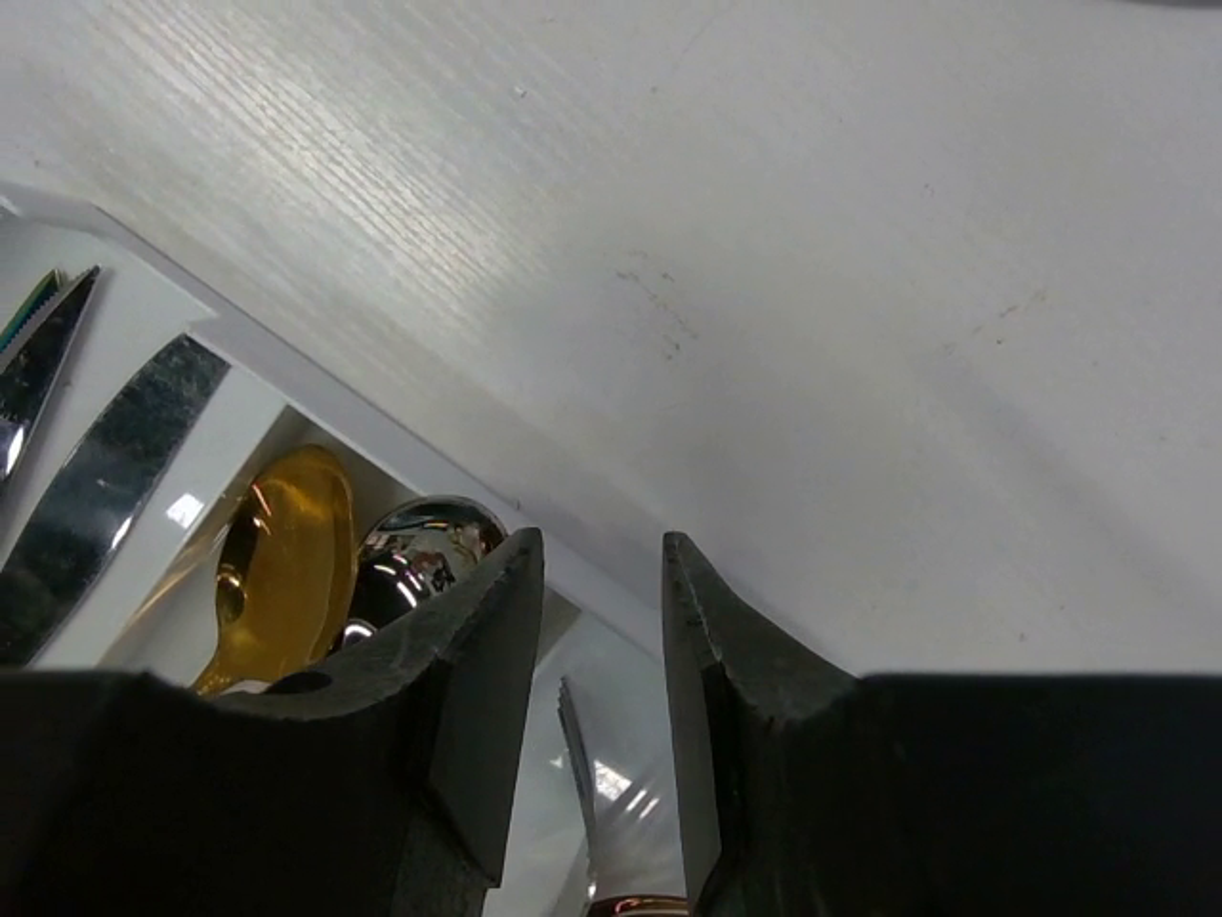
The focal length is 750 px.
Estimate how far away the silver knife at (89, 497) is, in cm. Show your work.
Real size ≈ 2.0 cm
Opposite edges: (56, 477), (131, 523)
Size in pixels = sqrt((131 - 56)^2 + (523 - 477)^2) = 88 px
Depth = focal length * real size / size in pixels = 750 * 2.0 / 88 = 17.0 cm
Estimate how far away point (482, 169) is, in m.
0.18
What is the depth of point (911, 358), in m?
0.20
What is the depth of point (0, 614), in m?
0.18
